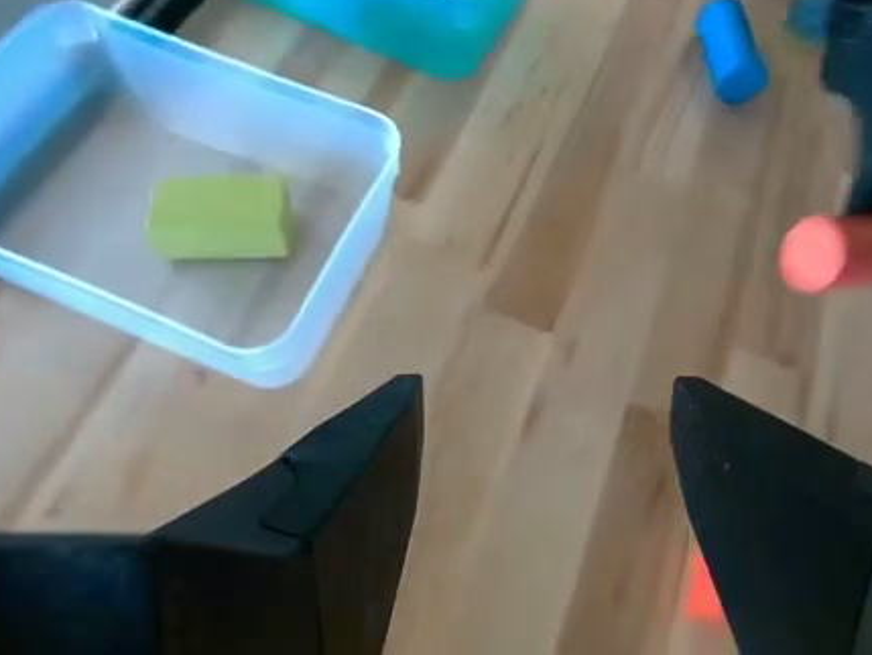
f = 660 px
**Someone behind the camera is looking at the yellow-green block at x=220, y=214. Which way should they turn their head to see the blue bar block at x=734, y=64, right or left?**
Right

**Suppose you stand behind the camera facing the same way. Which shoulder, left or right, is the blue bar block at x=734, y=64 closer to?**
Right

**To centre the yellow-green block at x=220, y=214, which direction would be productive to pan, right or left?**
Left

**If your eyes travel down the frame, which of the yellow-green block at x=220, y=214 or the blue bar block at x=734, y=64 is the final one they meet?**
The yellow-green block

